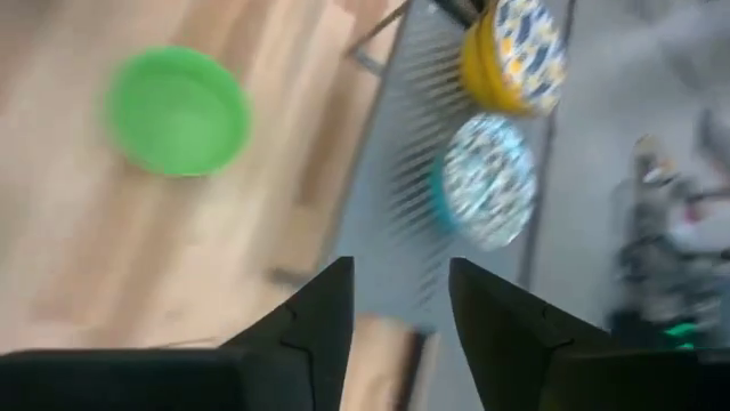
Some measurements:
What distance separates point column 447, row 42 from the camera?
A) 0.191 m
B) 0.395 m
B)
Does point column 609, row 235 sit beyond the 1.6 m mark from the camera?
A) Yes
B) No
A)
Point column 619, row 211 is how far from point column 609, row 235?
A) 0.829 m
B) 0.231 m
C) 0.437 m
B)
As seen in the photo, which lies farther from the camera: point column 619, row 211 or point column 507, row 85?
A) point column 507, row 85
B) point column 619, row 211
B)
